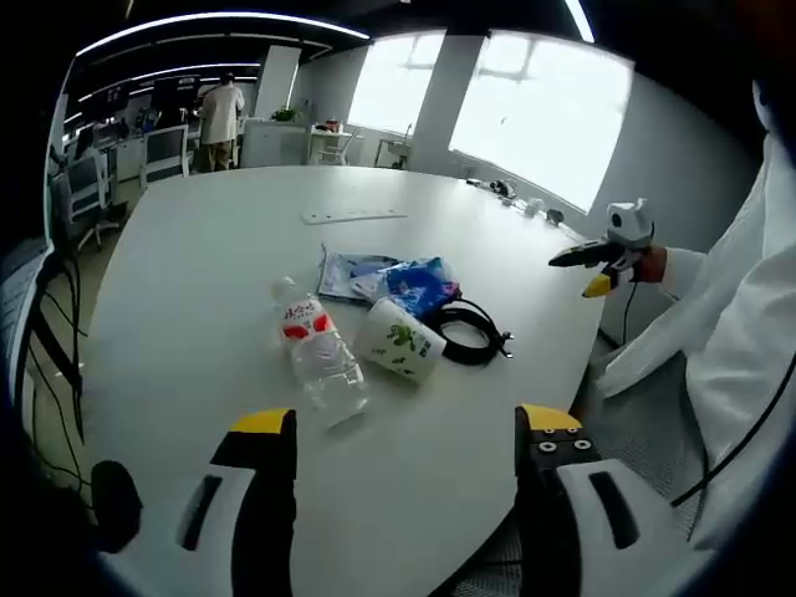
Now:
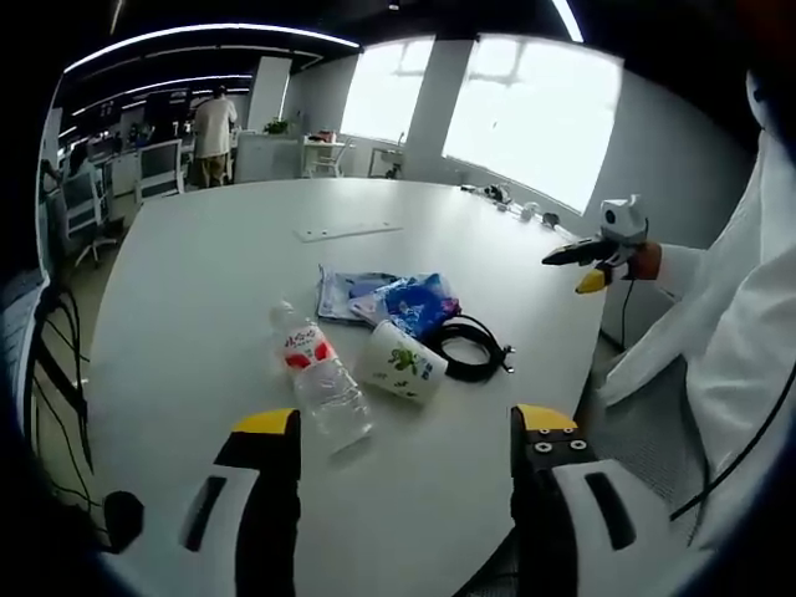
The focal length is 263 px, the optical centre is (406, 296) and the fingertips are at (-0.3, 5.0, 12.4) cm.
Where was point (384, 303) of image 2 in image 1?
[385, 283]
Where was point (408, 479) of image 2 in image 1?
[403, 457]
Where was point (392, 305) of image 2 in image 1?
[393, 285]
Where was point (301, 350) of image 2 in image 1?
[300, 321]
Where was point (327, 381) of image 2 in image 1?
[325, 352]
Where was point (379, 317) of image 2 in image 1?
[380, 296]
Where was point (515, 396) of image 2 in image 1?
[514, 381]
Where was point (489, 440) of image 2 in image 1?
[486, 423]
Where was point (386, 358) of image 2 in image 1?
[385, 334]
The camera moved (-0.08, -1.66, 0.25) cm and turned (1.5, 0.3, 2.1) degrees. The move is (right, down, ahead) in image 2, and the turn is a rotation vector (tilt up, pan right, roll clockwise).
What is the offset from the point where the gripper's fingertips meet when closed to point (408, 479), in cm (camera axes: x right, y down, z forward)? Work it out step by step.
Match in image 1: (403, 457)
Lens distortion: too large to triangulate
Depth by eye ≈ 19.6 cm
Right of the camera ≈ 0.2 cm
Down from the camera ≈ 16.6 cm
Offset = (right, down, depth) - fingertips = (0.2, 16.6, 19.6) - (-0.3, 5.0, 12.4) = (0.5, 11.6, 7.2) cm
Between the fingers? no
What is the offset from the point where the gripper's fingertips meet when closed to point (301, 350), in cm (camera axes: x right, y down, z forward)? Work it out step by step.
Match in image 1: (300, 321)
Lens distortion: too large to triangulate
Depth by eye ≈ 22.6 cm
Right of the camera ≈ -9.7 cm
Down from the camera ≈ 5.0 cm
Offset = (right, down, depth) - fingertips = (-9.7, 5.0, 22.6) - (-0.3, 5.0, 12.4) = (-9.4, 0.0, 10.2) cm
Between the fingers? no
